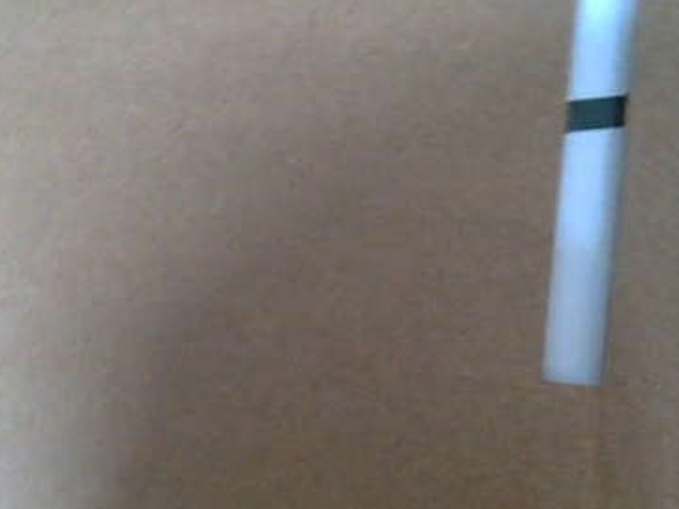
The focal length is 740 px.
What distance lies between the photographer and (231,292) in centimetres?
10.0

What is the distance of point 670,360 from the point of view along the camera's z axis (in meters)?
0.09

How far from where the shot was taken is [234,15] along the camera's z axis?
10.4 centimetres

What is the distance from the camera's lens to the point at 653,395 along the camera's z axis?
93mm

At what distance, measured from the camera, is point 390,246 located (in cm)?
9.8

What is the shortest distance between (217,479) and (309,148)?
0.05 metres

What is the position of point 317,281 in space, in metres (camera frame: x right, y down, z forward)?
(-0.003, 0.004, 0.099)

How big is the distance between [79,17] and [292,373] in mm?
60

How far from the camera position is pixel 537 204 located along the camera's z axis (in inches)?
3.81

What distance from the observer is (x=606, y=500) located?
0.09 metres

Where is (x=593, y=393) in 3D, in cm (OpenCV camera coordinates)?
(3.1, 1.7, 9.3)

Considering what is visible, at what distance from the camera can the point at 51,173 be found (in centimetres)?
10.5

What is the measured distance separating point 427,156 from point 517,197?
0.041 ft

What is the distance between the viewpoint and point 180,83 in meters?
0.10

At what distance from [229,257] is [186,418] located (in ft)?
0.07

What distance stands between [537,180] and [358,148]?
0.075ft

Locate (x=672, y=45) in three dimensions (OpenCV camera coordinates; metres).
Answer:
(0.040, -0.025, 0.097)

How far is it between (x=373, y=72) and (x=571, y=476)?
0.188 feet
